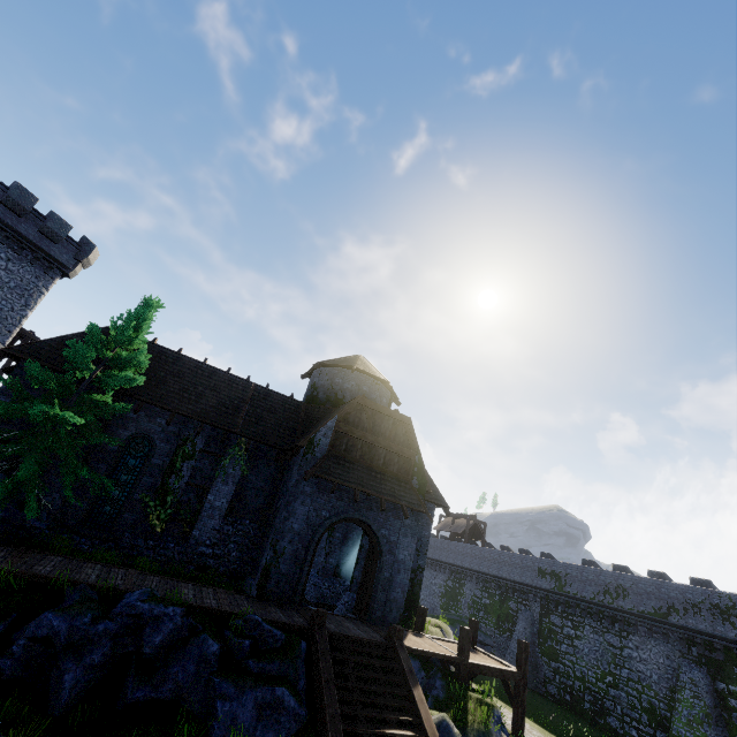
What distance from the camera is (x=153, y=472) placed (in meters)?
16.0

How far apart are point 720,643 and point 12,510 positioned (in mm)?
36768

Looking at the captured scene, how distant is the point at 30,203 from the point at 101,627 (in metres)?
30.4

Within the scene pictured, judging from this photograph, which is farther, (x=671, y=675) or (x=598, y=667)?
(x=598, y=667)

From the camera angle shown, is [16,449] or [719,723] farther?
[719,723]

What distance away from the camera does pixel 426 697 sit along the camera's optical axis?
13.0 metres

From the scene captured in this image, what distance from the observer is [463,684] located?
12297 mm

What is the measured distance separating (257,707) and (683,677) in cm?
2907

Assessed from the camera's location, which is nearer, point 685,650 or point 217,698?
point 217,698

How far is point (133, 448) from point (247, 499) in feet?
17.9

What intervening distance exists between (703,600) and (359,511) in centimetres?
2519

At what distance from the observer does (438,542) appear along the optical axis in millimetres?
49344

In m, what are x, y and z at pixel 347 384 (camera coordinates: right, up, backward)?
(-1.26, -0.92, -21.75)

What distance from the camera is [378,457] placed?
689 inches

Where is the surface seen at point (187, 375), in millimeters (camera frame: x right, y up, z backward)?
(-9052, -374, -18391)

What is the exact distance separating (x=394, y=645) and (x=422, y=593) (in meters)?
42.0

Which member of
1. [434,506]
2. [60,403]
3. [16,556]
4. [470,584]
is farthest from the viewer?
[470,584]

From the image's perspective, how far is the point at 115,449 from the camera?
1562 cm

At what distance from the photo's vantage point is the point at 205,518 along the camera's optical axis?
16125mm

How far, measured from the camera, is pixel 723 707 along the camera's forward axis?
71.6 ft

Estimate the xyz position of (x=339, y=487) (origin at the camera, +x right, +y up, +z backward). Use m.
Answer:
(-1.29, -5.25, -16.23)

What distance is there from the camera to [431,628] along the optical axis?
17.7 meters

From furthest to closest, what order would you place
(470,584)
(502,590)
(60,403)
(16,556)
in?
(470,584) → (502,590) → (60,403) → (16,556)
